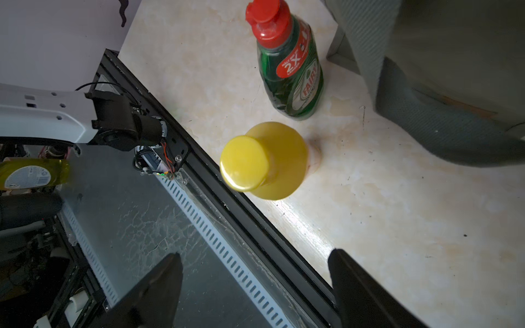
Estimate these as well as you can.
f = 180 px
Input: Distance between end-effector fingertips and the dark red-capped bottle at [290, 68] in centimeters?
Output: The Euclidean distance from the gripper fingertips to the dark red-capped bottle at [290, 68] is 15.1 centimeters.
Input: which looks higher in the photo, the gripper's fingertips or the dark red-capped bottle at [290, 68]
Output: In the photo, the dark red-capped bottle at [290, 68] appears higher than the gripper's fingertips.
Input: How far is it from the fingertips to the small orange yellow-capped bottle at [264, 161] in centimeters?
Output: The gap between the jaw tips and the small orange yellow-capped bottle at [264, 161] is about 4.9 centimeters.
